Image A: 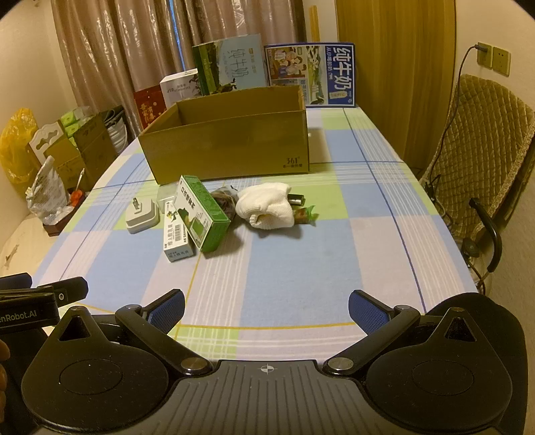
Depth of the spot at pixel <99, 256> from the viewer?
Looks like 38.3 cm.
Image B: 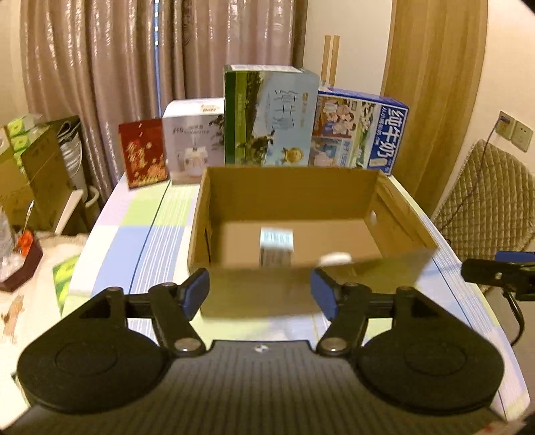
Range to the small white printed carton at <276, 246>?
Depth: 28.5 cm.
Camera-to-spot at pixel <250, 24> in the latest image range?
That's 109.3 cm.
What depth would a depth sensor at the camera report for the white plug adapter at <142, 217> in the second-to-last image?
Its depth is about 40.9 cm.
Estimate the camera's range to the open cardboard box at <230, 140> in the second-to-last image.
43.8 cm, roughly.
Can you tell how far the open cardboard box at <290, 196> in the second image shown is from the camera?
Around 46.7 cm.
